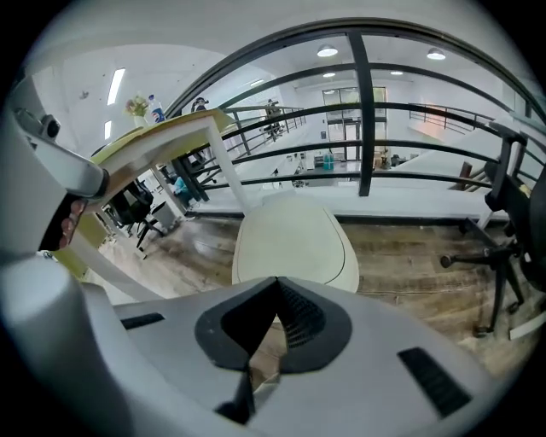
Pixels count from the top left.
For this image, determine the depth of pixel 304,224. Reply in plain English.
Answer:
Roughly 9.9 inches.
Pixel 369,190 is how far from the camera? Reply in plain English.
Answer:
27.8 inches or so.
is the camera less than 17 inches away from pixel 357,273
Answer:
Yes
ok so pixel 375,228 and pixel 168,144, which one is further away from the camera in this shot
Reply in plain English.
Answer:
Pixel 375,228 is further away.
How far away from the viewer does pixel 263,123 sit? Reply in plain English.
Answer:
Its depth is about 24.0 inches.
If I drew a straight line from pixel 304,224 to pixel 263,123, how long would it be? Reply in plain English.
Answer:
About 25.2 inches, straight-line.
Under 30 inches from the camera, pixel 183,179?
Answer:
No
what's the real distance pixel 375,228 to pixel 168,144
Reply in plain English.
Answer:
43.3 inches or so.
